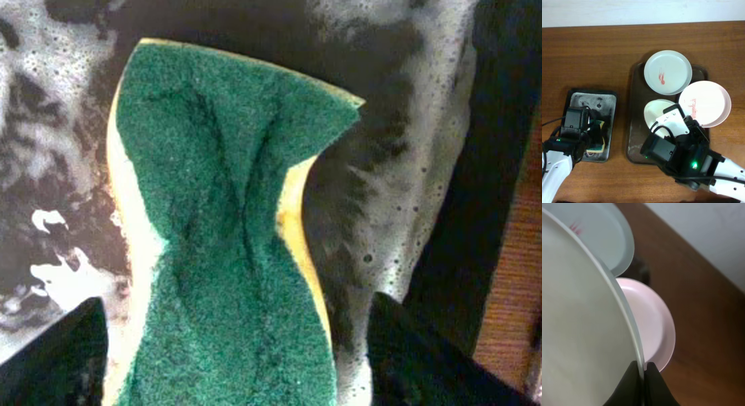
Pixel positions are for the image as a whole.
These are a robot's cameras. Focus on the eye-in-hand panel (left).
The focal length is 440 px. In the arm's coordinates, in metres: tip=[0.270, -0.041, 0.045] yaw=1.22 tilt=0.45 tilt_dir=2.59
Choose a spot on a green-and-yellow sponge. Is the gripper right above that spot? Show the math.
Green-and-yellow sponge: pixel (228, 191)
Where the gripper would land: (232, 304)
Offset right in the image ≈ -0.001 m
Offset up in the image ≈ 0.026 m
Image right, in the arm's axes = (cos(yaw), sin(yaw)) = (cos(1.22), sin(1.22)) = (0.344, 0.939)
Image up, in the arm's axes = (-sin(yaw), cos(yaw)) = (-0.939, 0.344)
Move = offset right × image right + offset up × image up = -0.001 × (0.344, 0.939) + 0.026 × (-0.939, 0.344) = (-0.025, 0.008) m
Goal = tip + move = (0.270, -0.041) + (-0.025, 0.008) = (0.245, -0.033) m
Distance to move = √((-0.025)² + 0.008²) = 0.026 m
Lined up (within 0.02 m)? 0.026 ≥ 0.02, so no
